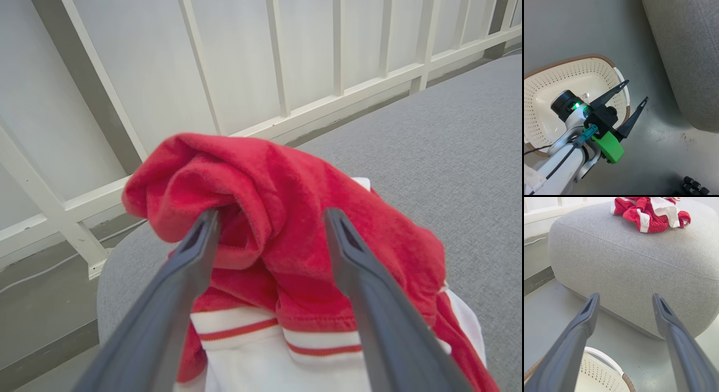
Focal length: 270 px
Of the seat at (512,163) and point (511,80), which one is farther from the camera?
Point (511,80)
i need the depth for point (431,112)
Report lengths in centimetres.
36.2 centimeters
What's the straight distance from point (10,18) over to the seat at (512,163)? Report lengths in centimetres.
88.5 centimeters
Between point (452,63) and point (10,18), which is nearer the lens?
Point (10,18)
